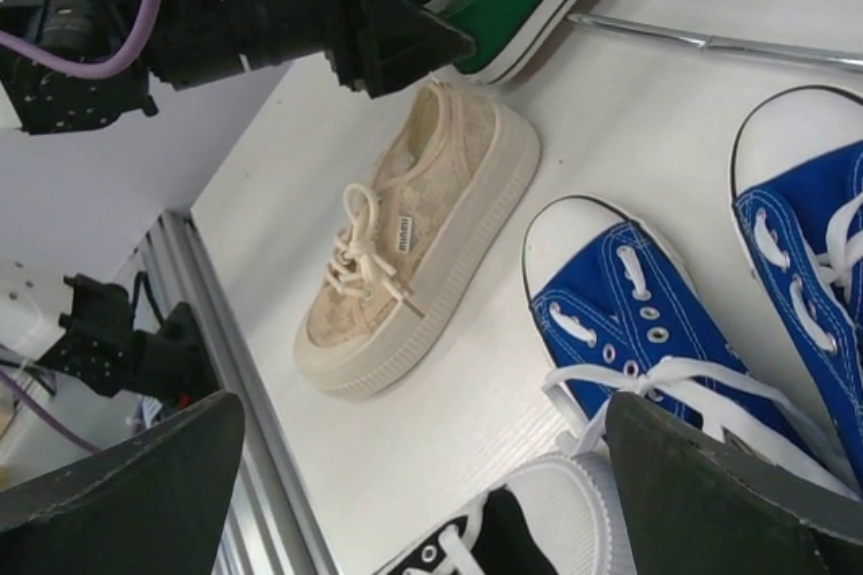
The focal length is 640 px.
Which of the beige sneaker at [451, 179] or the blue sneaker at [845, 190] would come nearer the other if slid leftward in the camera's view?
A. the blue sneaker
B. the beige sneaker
A. the blue sneaker
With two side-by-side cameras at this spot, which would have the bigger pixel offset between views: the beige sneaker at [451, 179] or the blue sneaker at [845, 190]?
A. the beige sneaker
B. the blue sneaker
B. the blue sneaker
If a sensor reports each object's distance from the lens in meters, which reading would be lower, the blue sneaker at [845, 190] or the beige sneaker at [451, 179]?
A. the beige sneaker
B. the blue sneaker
B. the blue sneaker
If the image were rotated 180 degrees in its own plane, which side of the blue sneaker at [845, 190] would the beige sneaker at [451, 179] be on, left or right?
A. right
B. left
A. right
